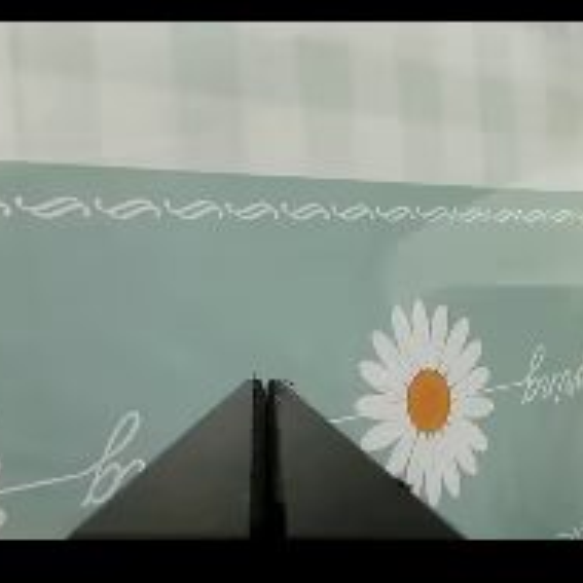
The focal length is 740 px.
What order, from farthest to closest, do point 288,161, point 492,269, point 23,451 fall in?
1. point 492,269
2. point 288,161
3. point 23,451

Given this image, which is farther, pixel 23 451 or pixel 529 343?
pixel 529 343

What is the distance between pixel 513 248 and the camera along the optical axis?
51.8cm

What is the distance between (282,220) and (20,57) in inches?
5.88

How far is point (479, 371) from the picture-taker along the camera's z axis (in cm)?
48.0

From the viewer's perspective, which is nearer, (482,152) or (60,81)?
(60,81)

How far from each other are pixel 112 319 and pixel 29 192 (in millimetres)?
65

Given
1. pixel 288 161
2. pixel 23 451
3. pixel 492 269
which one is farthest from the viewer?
pixel 492 269

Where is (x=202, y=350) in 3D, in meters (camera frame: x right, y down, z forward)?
(-0.043, 0.028, 0.354)

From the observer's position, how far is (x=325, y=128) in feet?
1.363

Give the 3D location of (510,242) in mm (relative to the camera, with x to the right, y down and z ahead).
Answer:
(152, -34, 517)

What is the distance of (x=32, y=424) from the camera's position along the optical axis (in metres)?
0.301

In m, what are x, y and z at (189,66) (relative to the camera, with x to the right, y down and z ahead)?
(-0.050, -0.110, 0.361)

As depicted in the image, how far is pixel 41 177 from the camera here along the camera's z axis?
31.1 centimetres

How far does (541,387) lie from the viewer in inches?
20.51

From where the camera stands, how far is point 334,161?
1.370 ft

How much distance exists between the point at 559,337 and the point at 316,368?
0.232m

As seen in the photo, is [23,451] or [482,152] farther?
[482,152]

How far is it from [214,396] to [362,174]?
16.1cm

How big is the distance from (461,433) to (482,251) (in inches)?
4.79

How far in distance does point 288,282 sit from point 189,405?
86mm

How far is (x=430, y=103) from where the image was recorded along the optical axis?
476mm

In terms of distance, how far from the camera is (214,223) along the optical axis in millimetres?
364
